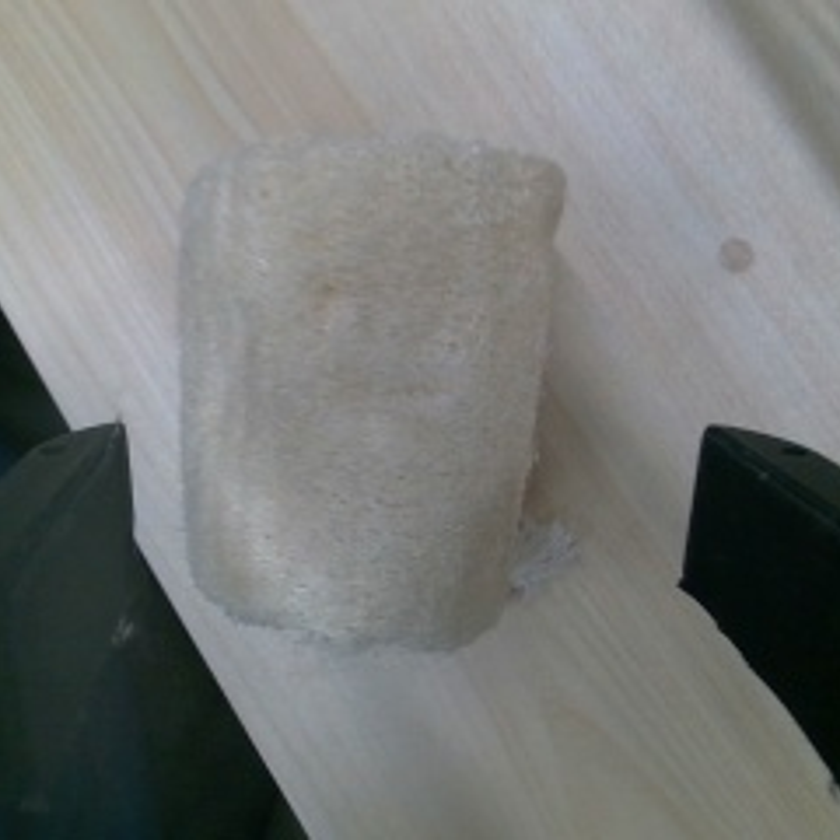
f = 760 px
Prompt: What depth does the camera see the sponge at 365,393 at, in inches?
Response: about 4.4 in

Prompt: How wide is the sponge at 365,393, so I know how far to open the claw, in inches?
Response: about 2.3 in

